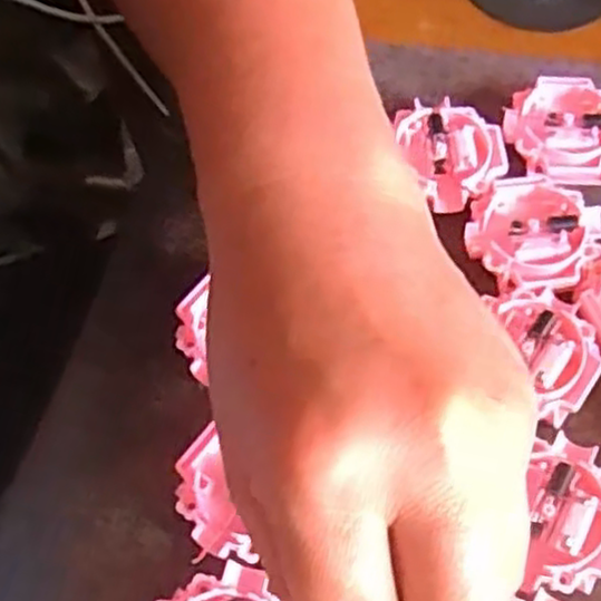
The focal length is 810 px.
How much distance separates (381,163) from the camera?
0.730 feet

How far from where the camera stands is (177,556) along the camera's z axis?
276mm

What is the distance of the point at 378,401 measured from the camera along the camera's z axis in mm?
166

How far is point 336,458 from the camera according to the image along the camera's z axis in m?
0.161

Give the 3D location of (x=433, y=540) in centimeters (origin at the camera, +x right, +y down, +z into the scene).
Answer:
(2.8, 5.1, 16.3)

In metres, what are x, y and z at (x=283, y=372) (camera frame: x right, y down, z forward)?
(-0.003, 0.016, 0.177)

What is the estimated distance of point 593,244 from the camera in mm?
318

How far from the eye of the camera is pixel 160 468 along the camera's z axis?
293 mm

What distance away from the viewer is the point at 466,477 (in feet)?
0.546

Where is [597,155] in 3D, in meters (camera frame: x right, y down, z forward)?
(0.126, -0.060, 0.339)

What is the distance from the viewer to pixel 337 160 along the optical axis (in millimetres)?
217

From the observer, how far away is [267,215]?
207mm
